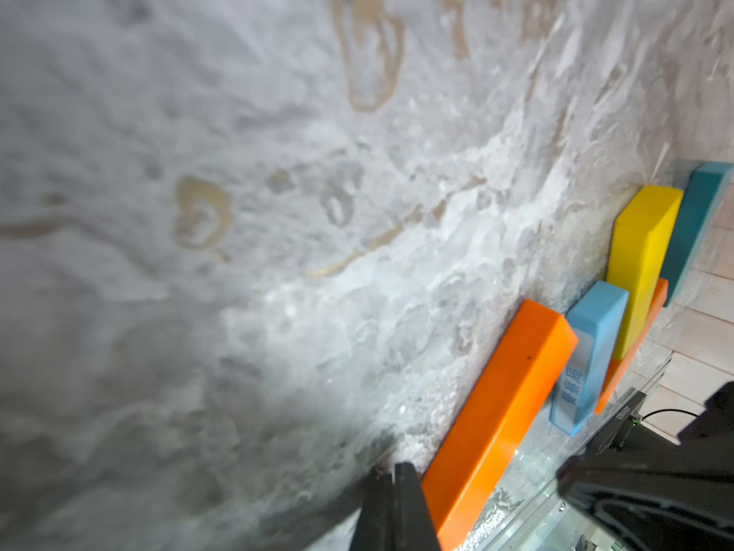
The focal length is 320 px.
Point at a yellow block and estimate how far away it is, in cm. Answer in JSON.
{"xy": [642, 264], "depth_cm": 14.2}
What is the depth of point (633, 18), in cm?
9.2
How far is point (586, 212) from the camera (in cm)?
12.0
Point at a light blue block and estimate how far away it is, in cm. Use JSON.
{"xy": [589, 354], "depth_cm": 14.5}
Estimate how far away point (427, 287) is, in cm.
7.7
